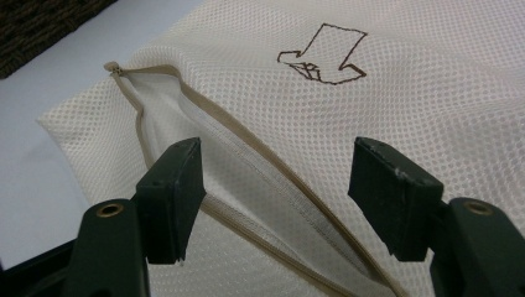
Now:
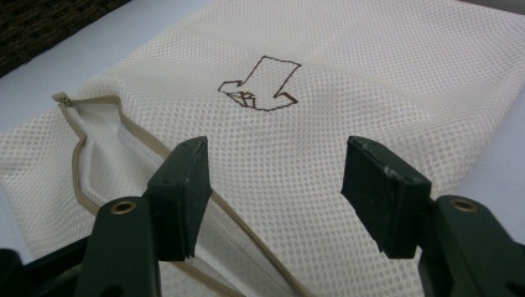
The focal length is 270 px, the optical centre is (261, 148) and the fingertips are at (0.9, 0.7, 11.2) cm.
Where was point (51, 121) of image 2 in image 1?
[105, 91]
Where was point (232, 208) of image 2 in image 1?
[307, 186]
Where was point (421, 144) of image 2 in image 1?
[512, 124]
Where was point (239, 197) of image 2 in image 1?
[310, 175]
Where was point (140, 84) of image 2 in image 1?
[198, 53]
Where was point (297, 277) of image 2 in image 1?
[379, 262]
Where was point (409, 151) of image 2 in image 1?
[496, 132]
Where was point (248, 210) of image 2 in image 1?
[321, 190]
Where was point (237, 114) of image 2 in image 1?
[302, 87]
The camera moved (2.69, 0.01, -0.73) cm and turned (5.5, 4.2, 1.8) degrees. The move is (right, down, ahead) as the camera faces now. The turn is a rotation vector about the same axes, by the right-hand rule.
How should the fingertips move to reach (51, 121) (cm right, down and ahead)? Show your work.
In image 1: (105, 91)
Lens distortion: small
Without the rotation = (105, 91) rotated by (-5.5, -4.2, -1.8) degrees = (79, 121)
Disparity in x = 79 − 51 = 28 px
Pixels from centre = 79 − 261 = -182 px
Depth = (focal length × move right − pixels from centre × move ahead) / disparity = (270 × 2.69 − (-182) × (-0.73)) / 28 = (726.3 − 132.86) / 28 = 593.44 / 28 = 21.2 cm
Right of the camera ≈ -16.7 cm
Down from the camera ≈ -2.1 cm
Offset = (right, down, depth) − fingertips = (-16.7, -2.1, 21.2) − (0.9, 0.7, 11.2) = (-17.6, -2.8, 10.0) cm
If I closed now, would that point be between the fingertips? no
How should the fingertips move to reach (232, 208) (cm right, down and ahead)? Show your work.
In image 1: (307, 186)
Lens distortion: small
Without the rotation = (307, 186) rotated by (-5.5, -4.2, -1.8) degrees = (289, 211)
Disparity in x = 289 − 232 = 57 px
Pixels from centre = 289 − 261 = 28 px
Depth = (focal length × move right − pixels from centre × move ahead) / disparity = (270 × 2.69 − 28 × (-0.73)) / 57 = (726.3 − (-20.44)) / 57 = 746.74 / 57 = 13.1 cm
Right of the camera = (x − centre x) × depth / focal length = (232 − 261) × 13.1 / 270 = -1.4 cm
Down from the camera = (y − centre y) × depth / focal length = (208 − 148) × 13.1 / 270 = 2.9 cm
Offset = (right, down, depth) − fingertips = (-1.4, 2.9, 13.1) − (0.9, 0.7, 11.2) = (-2.3, 2.2, 1.9) cm
If I closed now, would that point be between the fingertips? no
